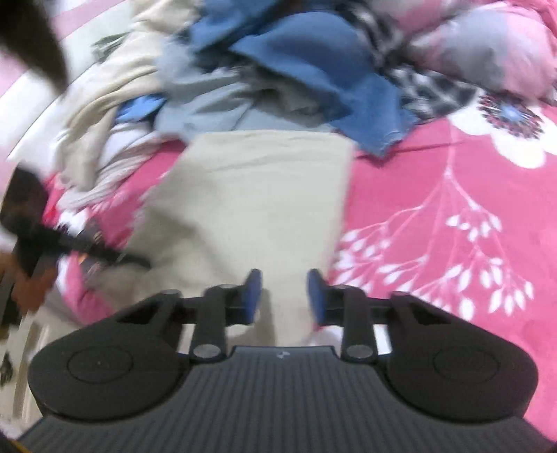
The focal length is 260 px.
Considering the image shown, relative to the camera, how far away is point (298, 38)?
275 mm

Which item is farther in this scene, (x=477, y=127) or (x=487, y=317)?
(x=477, y=127)

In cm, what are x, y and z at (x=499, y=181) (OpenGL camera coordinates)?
(26.5, 5.3, -23.5)

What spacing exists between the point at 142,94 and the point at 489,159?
603 mm

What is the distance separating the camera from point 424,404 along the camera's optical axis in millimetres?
38

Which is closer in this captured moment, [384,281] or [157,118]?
[384,281]

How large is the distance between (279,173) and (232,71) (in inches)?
10.14

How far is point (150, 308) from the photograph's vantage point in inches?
3.04

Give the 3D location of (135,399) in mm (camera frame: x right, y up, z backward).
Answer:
(-31, -37, -39)

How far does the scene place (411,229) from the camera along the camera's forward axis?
243 millimetres

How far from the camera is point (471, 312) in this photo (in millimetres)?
176

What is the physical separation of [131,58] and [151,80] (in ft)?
0.322

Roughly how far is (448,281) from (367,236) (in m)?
0.093

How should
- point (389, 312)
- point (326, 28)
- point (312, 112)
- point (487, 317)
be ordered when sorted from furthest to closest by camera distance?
point (312, 112) > point (326, 28) > point (487, 317) > point (389, 312)

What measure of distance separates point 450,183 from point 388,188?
80 millimetres

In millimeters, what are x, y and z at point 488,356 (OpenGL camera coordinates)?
(54, -34, -45)

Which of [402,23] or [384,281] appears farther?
[402,23]

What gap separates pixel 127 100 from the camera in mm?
415

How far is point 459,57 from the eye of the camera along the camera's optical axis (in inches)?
10.69

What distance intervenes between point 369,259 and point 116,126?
52.9cm

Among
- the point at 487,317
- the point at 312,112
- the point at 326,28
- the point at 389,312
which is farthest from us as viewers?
the point at 312,112

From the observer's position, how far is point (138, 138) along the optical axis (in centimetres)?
44.2

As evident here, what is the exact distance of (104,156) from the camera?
1.435 feet
